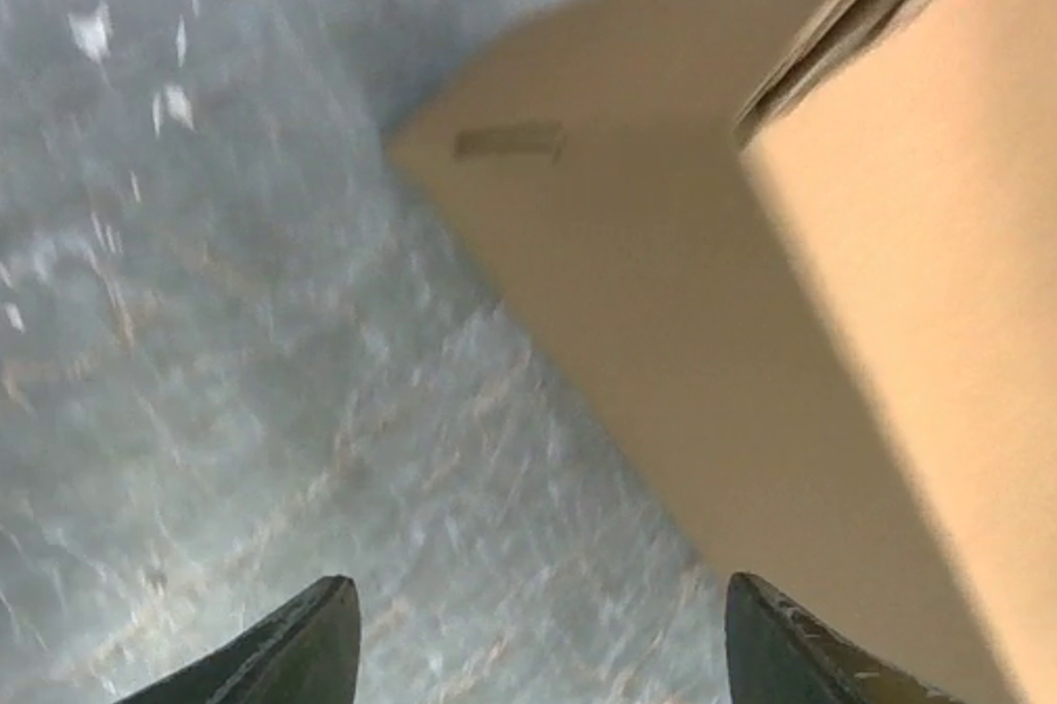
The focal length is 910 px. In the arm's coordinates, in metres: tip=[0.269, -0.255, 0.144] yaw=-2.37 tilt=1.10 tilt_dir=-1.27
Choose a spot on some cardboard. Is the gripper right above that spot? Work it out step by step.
Cardboard: at (779, 183)
Where the gripper would land: (221, 563)
Error right in the picture ~ 0.022 m
Error up in the picture ~ 0.065 m
Picture right, in the arm's axes = (cos(yaw), sin(yaw)) = (cos(-2.37), sin(-2.37)) = (-0.717, -0.697)
Picture up, in the arm's axes = (-sin(yaw), cos(yaw)) = (0.697, -0.717)
Move = error right * picture right + error up * picture up = 0.022 * (-0.717, -0.697) + 0.065 * (0.697, -0.717) = (0.030, -0.062) m
Goal = tip + move = (0.269, -0.255) + (0.030, -0.062) = (0.299, -0.317) m
Length of the move = sqrt(0.030**2 + (-0.062)**2) = 0.069 m
Lined up (within 0.02 m)? 0.069 >= 0.02, so no
